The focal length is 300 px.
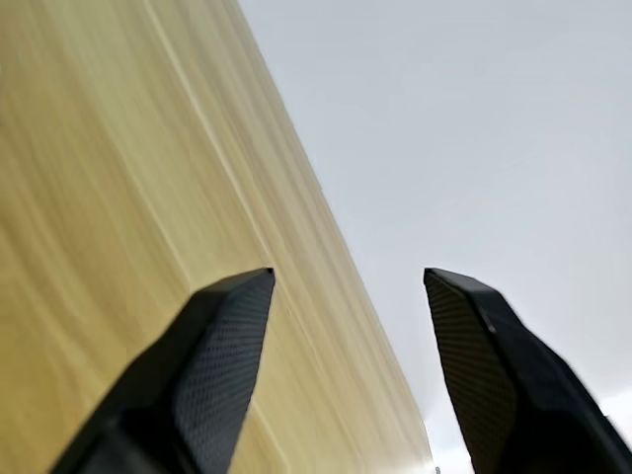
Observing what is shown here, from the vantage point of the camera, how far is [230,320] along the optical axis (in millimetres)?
71

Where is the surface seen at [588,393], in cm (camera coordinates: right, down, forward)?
(5.0, 2.6, 5.5)

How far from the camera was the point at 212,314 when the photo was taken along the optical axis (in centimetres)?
6.6

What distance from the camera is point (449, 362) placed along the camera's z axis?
0.080m

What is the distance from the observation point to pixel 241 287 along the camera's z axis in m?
0.077

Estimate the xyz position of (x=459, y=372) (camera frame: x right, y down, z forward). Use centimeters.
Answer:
(3.4, 2.9, 7.4)

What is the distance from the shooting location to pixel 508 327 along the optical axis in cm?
6.3

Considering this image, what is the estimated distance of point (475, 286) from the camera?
0.076 m

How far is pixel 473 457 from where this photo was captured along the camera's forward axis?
0.069m

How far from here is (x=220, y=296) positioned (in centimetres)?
7.2

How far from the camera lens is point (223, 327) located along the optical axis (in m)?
0.067

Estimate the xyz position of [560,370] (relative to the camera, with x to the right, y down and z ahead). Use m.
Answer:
(0.046, 0.023, 0.058)
